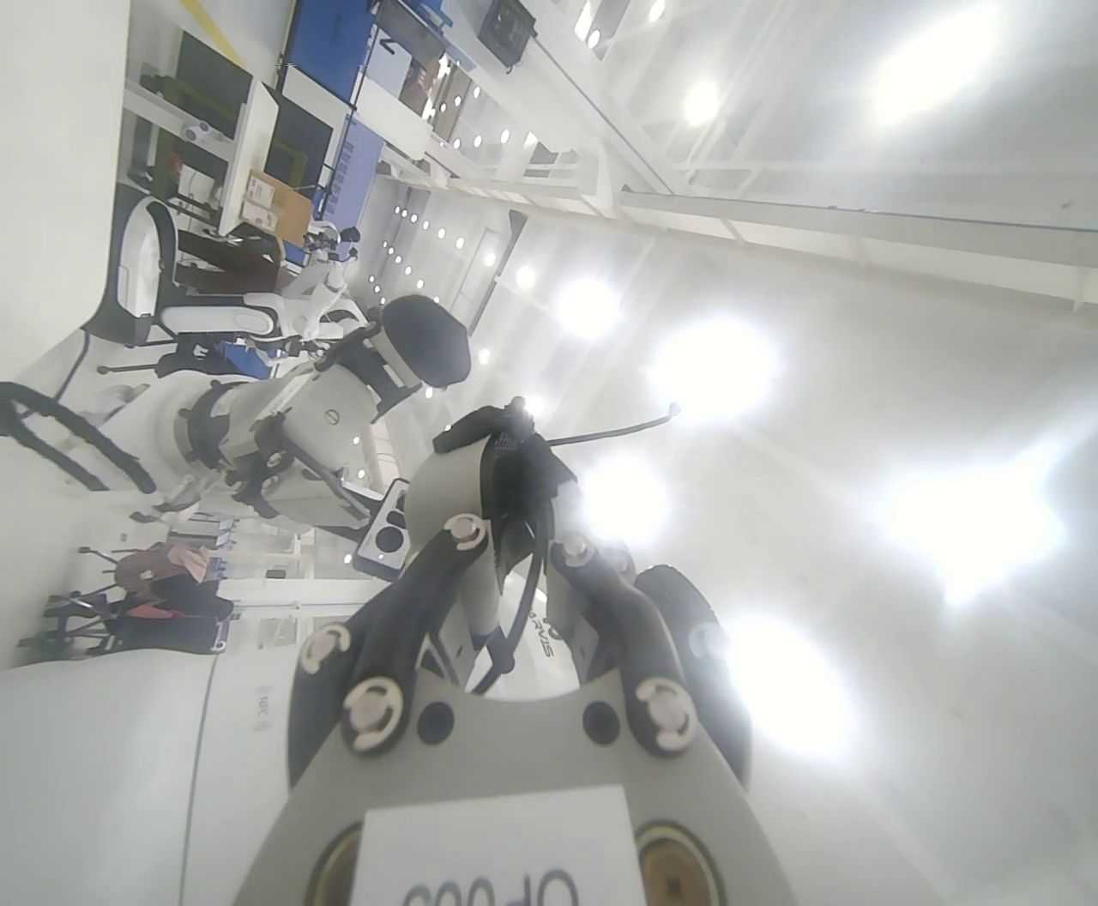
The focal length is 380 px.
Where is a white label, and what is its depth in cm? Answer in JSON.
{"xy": [566, 848], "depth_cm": 4.9}
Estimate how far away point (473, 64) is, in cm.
411.3
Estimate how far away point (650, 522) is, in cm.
352.2
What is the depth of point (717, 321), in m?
3.335
